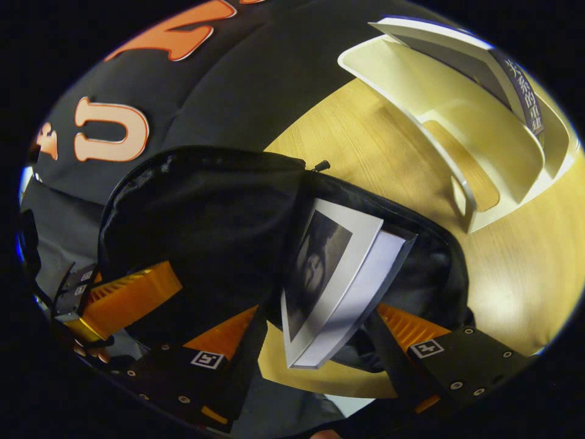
Input: What's the extra depth of pixel column 186, row 135 beyond pixel column 386, row 164? Answer in a sentence.
Output: Seen from the camera, pixel column 186, row 135 lies further off than pixel column 386, row 164 by about 5.7 inches.
Input: Quick one: pixel column 357, row 199 nearer the lens than pixel column 184, row 139? Return a boolean.
Output: true
Input: Tell me the distance between the camera and pixel column 390, row 142. Answer in a sentence.
Output: Looking through the camera, pixel column 390, row 142 is about 11.1 inches away.
Input: How far into the scene is pixel column 463, row 222, counting from the camera? Answer in a sentence.
Output: The camera is separated from pixel column 463, row 222 by 7.0 inches.
Input: How far off is pixel column 446, row 125 from whoever took this picture? Answer in a sentence.
Output: Looking through the camera, pixel column 446, row 125 is about 7.8 inches away.
